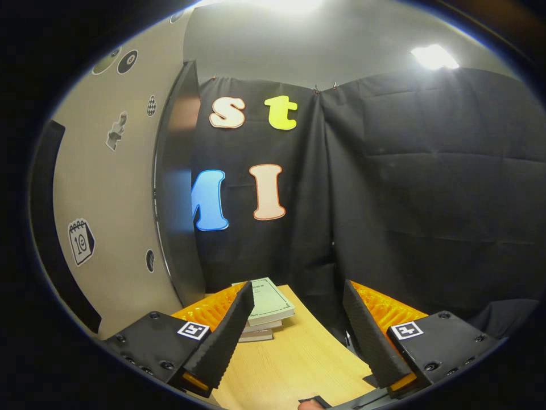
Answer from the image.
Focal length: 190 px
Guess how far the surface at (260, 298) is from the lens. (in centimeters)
57.6 cm, roughly.
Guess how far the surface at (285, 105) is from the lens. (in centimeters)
It's about 90.8 cm away.
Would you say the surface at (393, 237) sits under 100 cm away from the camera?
yep
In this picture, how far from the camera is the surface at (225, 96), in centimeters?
About 79.9 cm.
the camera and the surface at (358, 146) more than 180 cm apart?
nope
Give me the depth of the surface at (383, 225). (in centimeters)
It's roughly 64.2 cm from the lens.
